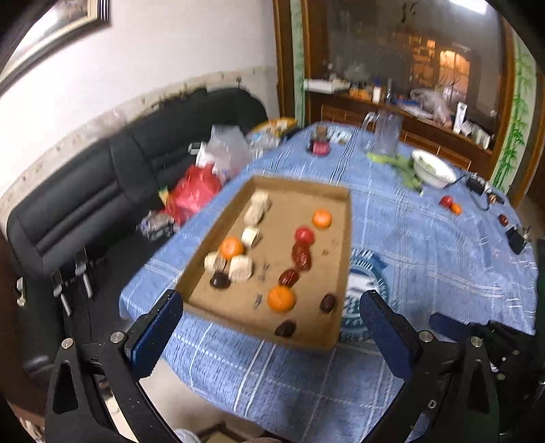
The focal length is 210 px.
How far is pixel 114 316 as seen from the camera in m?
0.563

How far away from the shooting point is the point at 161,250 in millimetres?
337

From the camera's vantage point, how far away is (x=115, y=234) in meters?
0.828

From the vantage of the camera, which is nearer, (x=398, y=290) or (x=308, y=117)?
(x=398, y=290)

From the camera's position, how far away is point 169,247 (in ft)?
1.100

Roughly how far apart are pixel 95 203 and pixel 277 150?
0.898m

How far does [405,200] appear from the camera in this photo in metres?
0.395

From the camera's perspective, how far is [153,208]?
94.2 centimetres

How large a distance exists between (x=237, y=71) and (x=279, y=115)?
1.752ft

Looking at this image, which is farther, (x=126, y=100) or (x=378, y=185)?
(x=126, y=100)

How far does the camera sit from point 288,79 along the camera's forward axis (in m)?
1.281

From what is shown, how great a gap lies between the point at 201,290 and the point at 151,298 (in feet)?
0.258

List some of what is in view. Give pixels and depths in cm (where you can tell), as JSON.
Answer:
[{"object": "black sofa", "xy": [85, 191]}, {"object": "red tomato", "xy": [304, 234], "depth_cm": 31.7}, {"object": "flat cardboard tray", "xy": [337, 201], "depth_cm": 40.5}]

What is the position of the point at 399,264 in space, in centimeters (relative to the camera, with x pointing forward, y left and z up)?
(29.6, -21.0, -5.8)

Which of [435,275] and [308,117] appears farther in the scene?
[308,117]

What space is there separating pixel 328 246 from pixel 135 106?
127.2cm

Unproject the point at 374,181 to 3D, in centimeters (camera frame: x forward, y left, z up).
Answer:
(46.0, -25.0, 11.7)

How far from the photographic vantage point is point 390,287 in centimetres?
26.9
